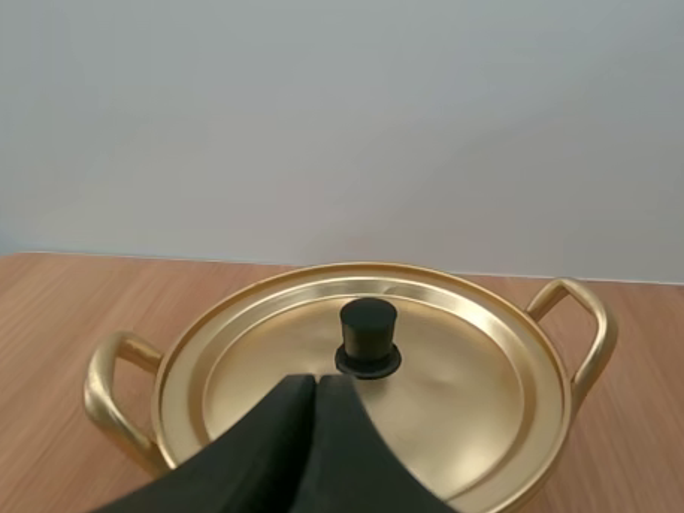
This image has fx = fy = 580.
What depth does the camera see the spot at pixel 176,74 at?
39.1 cm.

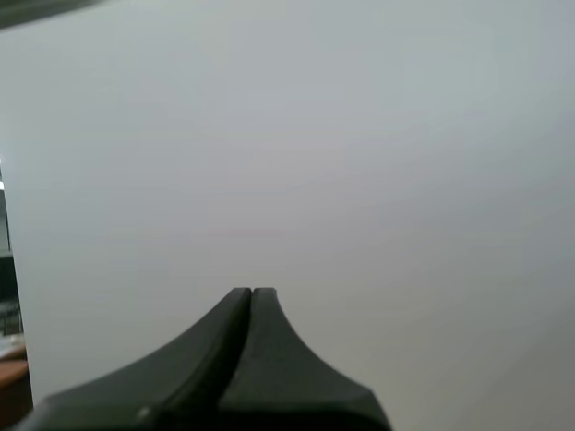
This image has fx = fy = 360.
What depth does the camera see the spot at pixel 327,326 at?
44.9 cm.

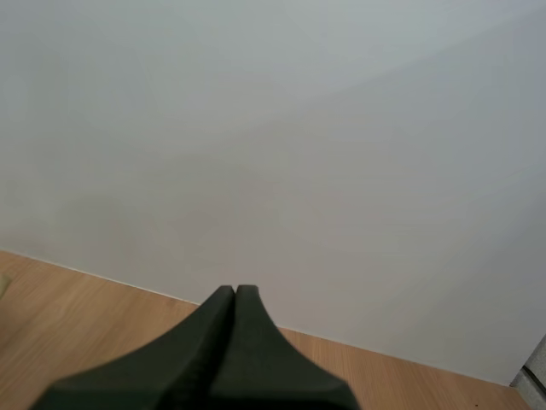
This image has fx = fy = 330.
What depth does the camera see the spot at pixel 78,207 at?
45.0 cm.

